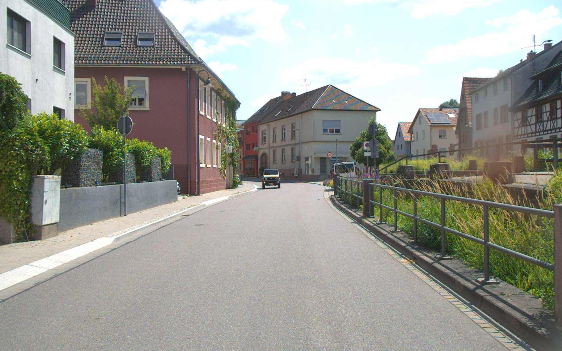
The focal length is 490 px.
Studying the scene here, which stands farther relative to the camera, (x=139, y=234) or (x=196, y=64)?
(x=196, y=64)

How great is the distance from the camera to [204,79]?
103 feet

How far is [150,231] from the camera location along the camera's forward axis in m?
12.4

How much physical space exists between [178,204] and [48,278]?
46.5 feet

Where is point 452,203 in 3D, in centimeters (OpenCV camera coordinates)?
(318, 50, 905)

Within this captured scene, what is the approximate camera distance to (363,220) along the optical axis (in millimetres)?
14373

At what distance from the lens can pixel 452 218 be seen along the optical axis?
29.0 feet

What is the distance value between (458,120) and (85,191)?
201ft

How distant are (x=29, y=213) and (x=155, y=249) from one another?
2892 mm

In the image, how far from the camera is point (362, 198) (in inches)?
728

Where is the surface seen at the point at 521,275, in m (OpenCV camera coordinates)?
(3.18, 1.25, 6.42)

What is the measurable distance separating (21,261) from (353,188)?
42.7 feet

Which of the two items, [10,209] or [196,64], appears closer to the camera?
[10,209]

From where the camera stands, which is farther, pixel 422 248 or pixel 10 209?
pixel 10 209

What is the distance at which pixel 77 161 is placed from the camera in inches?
515

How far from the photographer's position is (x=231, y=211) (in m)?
18.7

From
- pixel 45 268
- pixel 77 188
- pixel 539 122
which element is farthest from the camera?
pixel 539 122

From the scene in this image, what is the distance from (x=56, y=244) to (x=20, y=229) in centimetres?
88

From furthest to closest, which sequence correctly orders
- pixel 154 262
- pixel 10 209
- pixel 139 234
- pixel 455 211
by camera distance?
1. pixel 139 234
2. pixel 10 209
3. pixel 455 211
4. pixel 154 262

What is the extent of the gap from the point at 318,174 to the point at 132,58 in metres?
37.3

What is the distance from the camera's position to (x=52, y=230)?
10.6 metres

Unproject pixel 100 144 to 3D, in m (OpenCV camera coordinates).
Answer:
(-5.32, -0.87, 14.52)

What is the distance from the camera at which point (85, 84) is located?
2823cm
